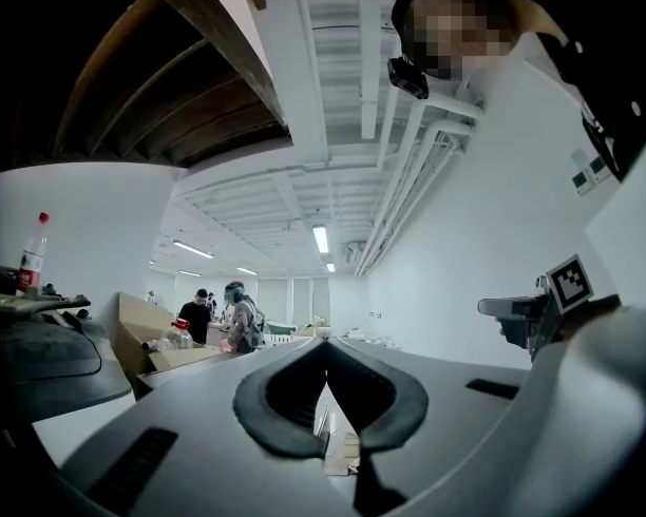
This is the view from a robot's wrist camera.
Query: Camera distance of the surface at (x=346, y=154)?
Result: About 48 inches.
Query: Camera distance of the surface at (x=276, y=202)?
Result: About 87 inches.
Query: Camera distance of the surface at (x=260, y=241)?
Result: About 140 inches.
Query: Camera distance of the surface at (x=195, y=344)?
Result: About 38 inches.
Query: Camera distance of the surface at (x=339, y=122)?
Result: About 44 inches.
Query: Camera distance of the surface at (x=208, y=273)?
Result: About 182 inches.
